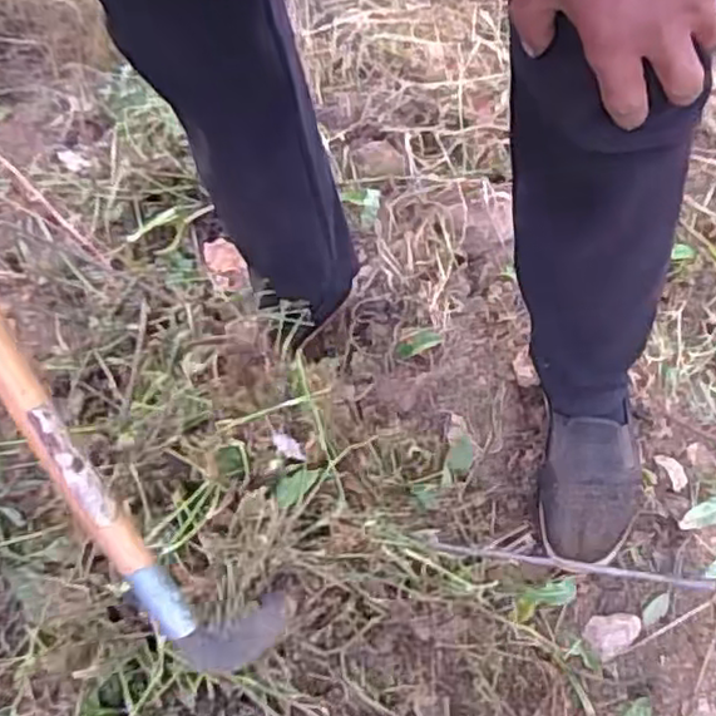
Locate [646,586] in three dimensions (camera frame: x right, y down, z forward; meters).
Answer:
(0.273, 0.217, 0.708)

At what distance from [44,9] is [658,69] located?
134.9 cm

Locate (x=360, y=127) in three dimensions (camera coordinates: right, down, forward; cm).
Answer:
(0.9, -28.5, 106.1)

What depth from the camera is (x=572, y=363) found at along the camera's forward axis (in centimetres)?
69.3

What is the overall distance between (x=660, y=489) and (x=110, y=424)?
1.758 feet

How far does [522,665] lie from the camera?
2.305ft

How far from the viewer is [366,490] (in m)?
0.716

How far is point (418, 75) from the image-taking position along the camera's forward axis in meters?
1.083

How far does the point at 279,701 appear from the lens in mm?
638

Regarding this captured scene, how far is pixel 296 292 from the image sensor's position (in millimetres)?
846

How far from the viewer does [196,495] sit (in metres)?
0.683

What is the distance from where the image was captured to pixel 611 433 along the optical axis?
73.8 centimetres

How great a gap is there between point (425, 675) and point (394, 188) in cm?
59.8

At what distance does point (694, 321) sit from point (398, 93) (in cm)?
47.5

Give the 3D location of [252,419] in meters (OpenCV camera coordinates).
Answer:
(-0.086, 0.056, 0.687)

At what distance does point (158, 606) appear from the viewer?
1.749 feet

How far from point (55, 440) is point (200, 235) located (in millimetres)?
533
